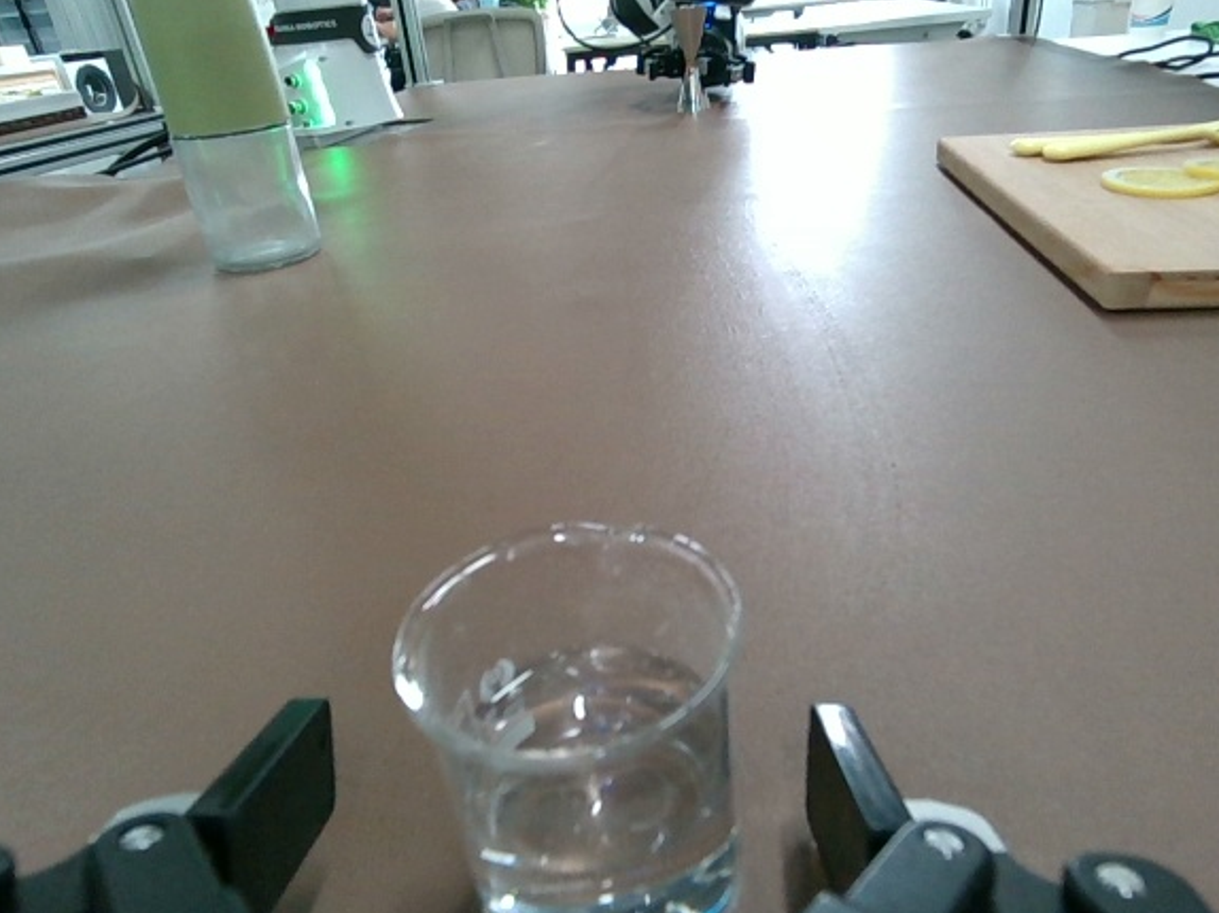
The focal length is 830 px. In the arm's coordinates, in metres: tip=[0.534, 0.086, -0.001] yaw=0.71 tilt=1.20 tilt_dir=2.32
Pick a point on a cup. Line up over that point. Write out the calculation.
Cup: pixel (563, 663)
Spot straight below the gripper: (579, 729)
Gap right in the picture ≈ -0.003 m
Gap up in the picture ≈ 0.017 m
Picture right, in the arm's axes = (cos(yaw), sin(yaw)) = (cos(0.71), sin(0.71)) = (0.758, 0.652)
Picture up, in the arm's axes = (-sin(yaw), cos(yaw)) = (-0.652, 0.758)
Move = gap right × picture right + gap up × picture up = -0.003 × (0.758, 0.652) + 0.017 × (-0.652, 0.758) = (-0.013, 0.011) m
Target = tip + move = (0.534, 0.086) + (-0.013, 0.011) = (0.521, 0.097) m
Distance to move = √((-0.013)² + 0.011²) = 0.017 m
Already lined up (within 0.02 m)? 0.017 < 0.02, so yes
